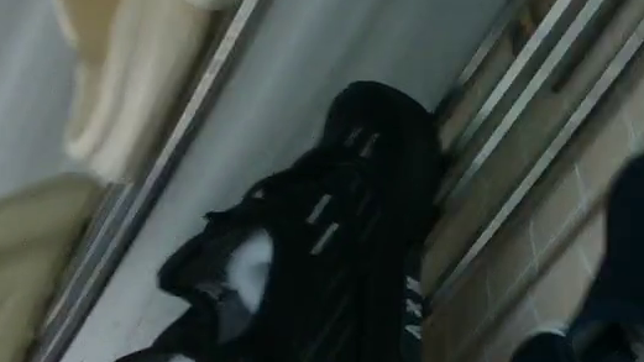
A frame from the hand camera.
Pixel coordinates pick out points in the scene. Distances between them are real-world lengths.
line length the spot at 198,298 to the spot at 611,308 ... 9.6in.
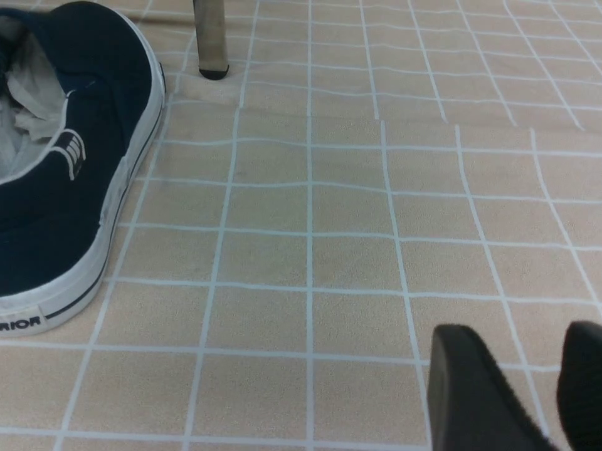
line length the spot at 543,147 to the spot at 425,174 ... 3.7in.
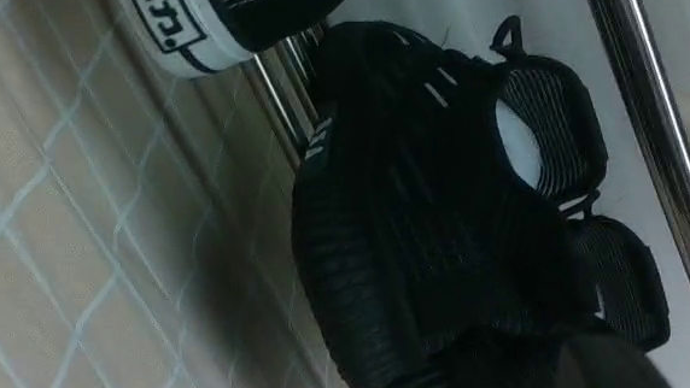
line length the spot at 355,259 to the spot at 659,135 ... 6.8in.
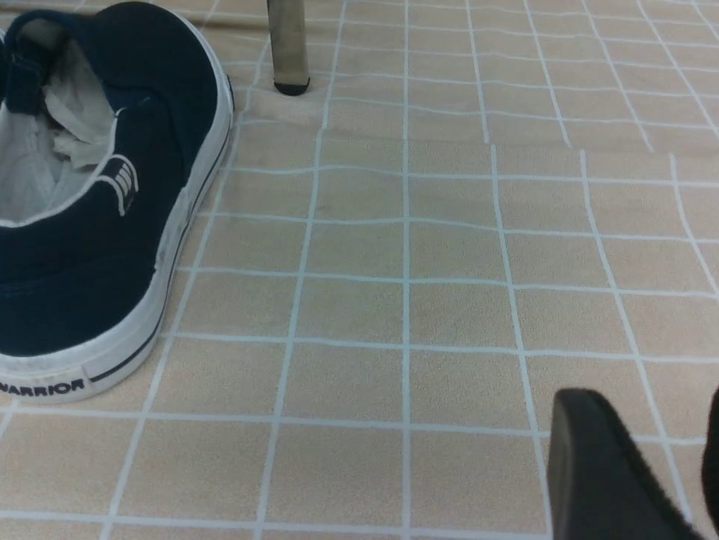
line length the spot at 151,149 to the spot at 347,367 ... 5.0in.
